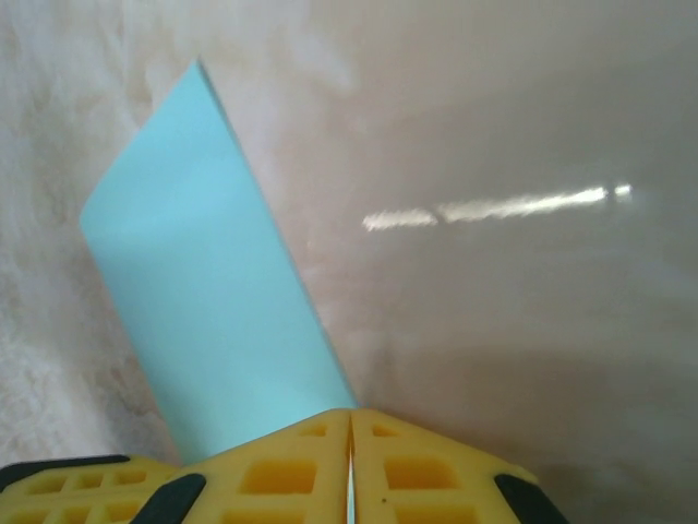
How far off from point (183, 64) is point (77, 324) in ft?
0.45

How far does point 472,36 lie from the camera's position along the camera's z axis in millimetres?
67

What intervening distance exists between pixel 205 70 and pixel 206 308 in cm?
6.4

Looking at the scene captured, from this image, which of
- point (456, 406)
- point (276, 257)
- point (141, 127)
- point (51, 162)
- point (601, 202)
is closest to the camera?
point (601, 202)

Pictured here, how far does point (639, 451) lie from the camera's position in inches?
2.55

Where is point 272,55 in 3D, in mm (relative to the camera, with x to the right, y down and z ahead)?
(-16, -45, 91)

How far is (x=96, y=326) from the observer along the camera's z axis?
0.584ft

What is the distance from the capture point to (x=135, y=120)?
0.418ft

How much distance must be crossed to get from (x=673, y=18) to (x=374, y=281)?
60 millimetres

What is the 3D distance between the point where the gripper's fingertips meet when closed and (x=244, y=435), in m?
0.05

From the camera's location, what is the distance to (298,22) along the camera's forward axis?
85 millimetres

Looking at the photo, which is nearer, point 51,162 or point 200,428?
point 200,428

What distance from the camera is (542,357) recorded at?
0.232ft

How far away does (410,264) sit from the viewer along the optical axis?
82 mm

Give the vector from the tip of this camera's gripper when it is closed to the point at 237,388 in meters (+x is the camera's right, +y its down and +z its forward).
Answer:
(-0.033, 0.000, 0.032)

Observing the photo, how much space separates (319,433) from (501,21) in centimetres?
7.5

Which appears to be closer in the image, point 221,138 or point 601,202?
point 601,202

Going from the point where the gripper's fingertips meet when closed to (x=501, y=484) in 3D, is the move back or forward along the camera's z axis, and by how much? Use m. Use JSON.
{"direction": "back", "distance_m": 0.033}

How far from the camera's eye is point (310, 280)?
0.10 m

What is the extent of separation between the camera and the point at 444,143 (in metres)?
0.07

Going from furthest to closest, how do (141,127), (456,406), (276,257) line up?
(141,127), (276,257), (456,406)

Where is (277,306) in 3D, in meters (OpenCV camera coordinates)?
(-0.018, 0.010, 0.107)

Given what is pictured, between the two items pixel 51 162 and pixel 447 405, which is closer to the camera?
pixel 447 405

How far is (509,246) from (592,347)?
0.02 metres

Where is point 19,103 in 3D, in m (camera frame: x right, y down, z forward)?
(-0.138, -0.068, 0.177)

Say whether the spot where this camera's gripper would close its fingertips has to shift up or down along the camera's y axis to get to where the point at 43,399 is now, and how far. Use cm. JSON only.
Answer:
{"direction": "down", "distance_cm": 4.3}

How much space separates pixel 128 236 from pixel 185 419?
0.07 metres
